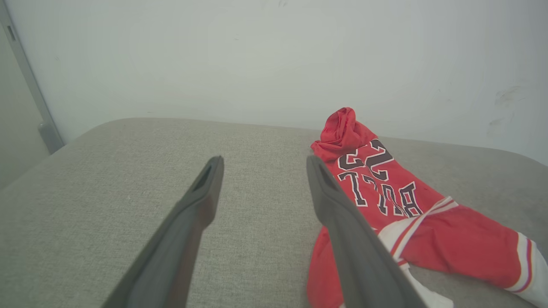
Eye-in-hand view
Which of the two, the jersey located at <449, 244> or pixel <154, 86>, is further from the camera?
pixel <154, 86>
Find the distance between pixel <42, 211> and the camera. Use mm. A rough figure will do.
236 mm
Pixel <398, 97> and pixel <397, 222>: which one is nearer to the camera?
pixel <397, 222>
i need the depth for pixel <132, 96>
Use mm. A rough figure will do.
620 mm
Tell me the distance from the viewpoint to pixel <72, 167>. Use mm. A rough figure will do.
308 mm
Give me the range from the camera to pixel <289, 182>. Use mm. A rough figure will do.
307 mm
